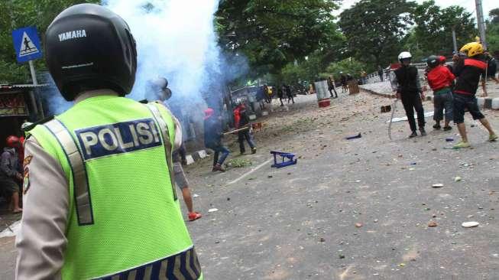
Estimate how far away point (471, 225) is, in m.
4.480
